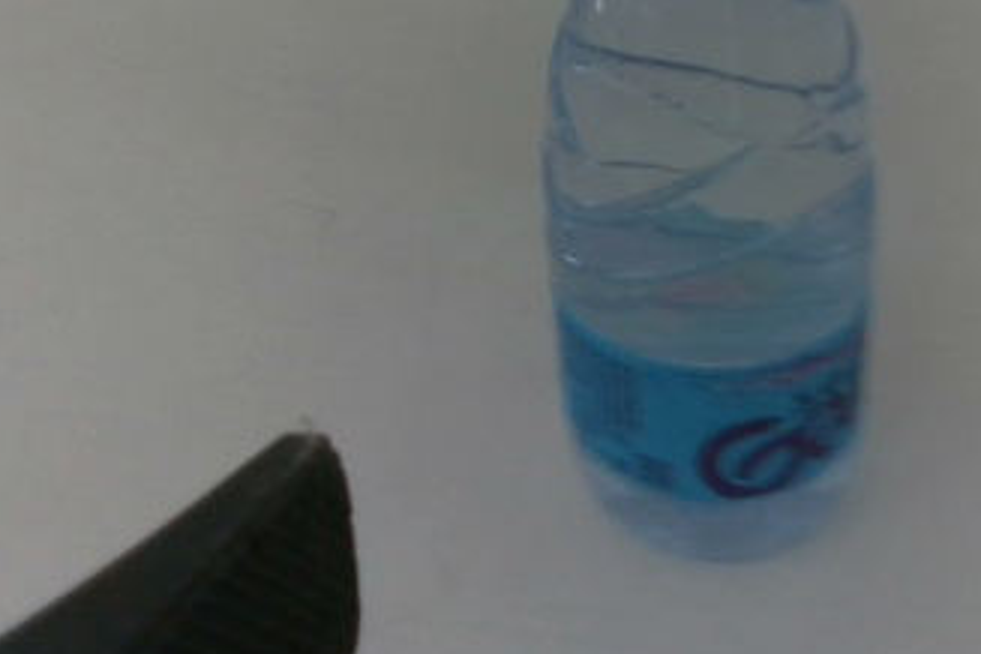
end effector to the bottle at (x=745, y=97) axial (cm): 11.8
